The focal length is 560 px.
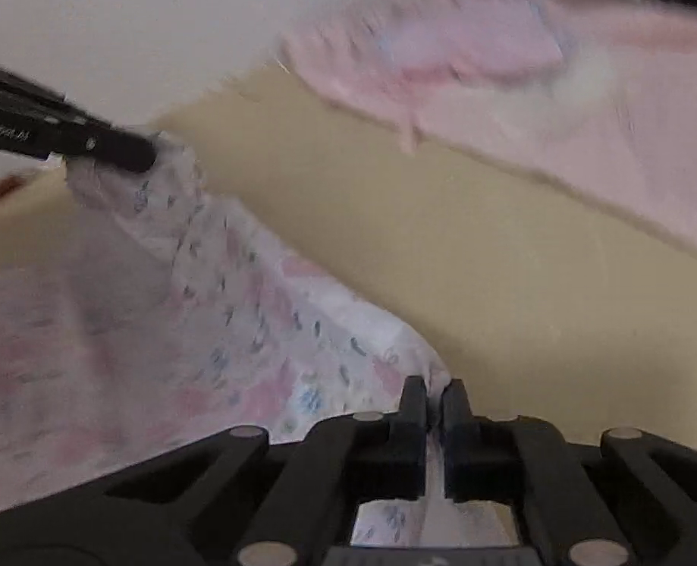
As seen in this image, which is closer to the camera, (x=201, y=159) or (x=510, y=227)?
(x=510, y=227)

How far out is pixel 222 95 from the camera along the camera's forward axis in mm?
528

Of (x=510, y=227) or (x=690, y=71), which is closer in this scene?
(x=510, y=227)

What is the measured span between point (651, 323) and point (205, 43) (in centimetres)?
46.8

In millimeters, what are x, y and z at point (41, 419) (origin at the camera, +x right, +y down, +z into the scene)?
(-165, 73, 264)

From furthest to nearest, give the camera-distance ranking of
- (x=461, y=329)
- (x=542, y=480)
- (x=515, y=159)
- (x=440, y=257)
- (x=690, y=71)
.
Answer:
(x=690, y=71), (x=515, y=159), (x=440, y=257), (x=461, y=329), (x=542, y=480)

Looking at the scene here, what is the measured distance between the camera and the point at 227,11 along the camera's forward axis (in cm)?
51.3

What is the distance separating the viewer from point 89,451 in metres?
0.250

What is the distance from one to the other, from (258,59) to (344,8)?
0.129 m

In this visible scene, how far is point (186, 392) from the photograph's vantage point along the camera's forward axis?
27.2 cm

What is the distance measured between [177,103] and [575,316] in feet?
1.390

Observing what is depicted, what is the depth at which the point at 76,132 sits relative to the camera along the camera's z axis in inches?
10.13

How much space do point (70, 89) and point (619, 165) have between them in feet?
1.500

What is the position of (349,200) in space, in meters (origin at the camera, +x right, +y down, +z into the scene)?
(0.000, -0.055, 0.382)

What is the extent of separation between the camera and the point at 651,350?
268 mm

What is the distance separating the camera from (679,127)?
0.388 m

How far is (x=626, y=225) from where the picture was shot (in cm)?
34.3
